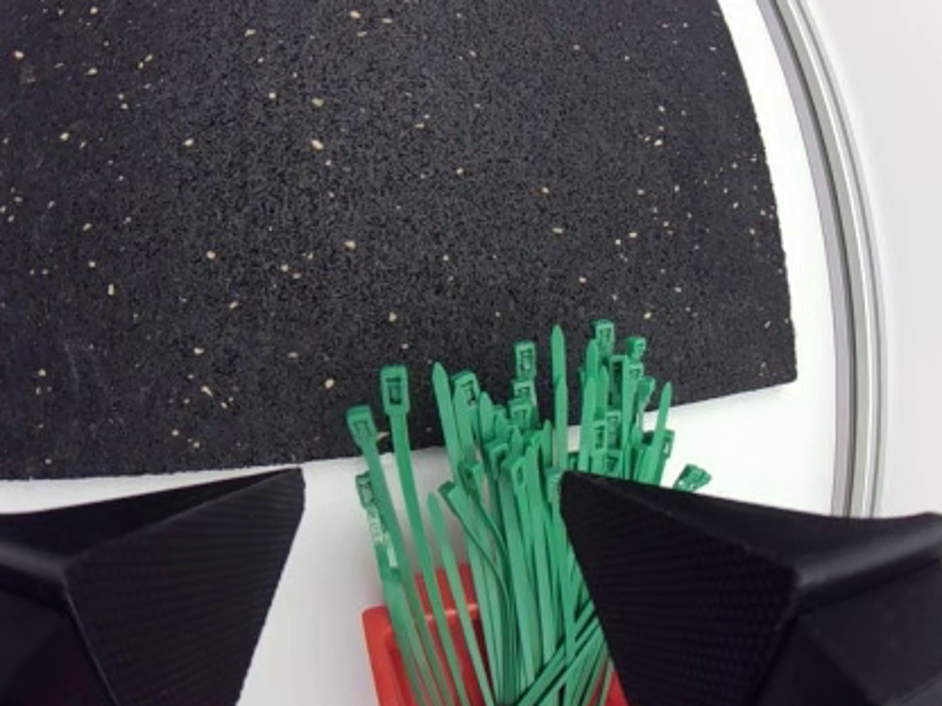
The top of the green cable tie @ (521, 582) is 97 millimetres above the work surface.
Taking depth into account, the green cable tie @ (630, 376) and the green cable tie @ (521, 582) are 100 millimetres apart.
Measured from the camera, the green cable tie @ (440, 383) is 176 millimetres away.
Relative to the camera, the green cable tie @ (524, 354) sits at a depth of 196 millimetres.
